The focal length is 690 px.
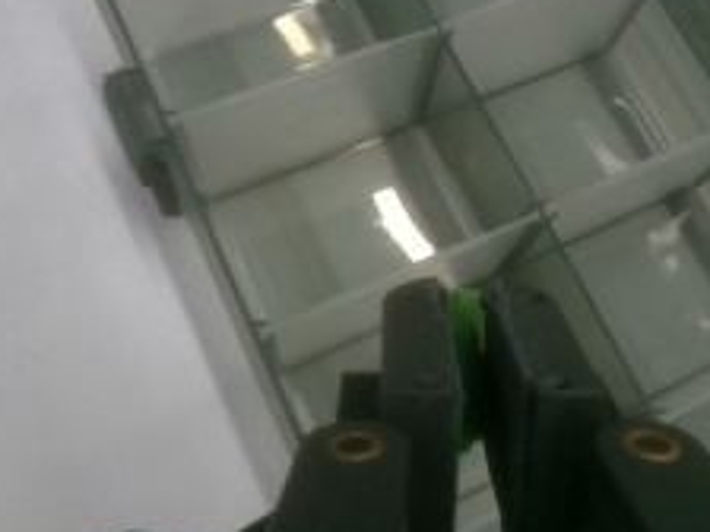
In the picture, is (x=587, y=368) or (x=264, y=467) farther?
(x=264, y=467)

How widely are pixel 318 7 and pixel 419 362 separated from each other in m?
0.149

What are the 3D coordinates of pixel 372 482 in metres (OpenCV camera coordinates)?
(0.002, 0.020, 0.063)

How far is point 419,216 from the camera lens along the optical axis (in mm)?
182

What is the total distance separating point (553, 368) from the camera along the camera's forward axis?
7.5cm

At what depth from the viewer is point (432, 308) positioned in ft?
0.292

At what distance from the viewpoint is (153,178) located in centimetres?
15.6

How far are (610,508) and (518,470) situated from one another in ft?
0.044

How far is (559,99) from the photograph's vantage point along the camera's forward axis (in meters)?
0.195

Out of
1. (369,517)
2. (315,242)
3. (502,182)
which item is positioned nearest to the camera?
(369,517)

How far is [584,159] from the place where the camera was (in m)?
0.190

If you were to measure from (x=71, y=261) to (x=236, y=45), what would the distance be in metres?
0.073

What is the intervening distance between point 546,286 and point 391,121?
0.062 metres

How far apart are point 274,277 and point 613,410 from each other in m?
0.116

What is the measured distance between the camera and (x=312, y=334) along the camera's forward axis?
0.143 metres

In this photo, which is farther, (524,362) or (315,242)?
(315,242)

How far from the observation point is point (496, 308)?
8.8 centimetres

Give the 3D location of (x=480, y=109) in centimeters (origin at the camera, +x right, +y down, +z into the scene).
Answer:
(2.7, -3.4, 14.9)

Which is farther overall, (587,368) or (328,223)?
(328,223)

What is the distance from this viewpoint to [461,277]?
16.0cm

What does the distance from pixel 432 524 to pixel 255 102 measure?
10.1 cm

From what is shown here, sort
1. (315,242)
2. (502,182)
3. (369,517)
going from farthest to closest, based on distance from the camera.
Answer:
(315,242) → (502,182) → (369,517)

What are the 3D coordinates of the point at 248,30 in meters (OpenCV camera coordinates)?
(-0.029, -0.066, 0.196)
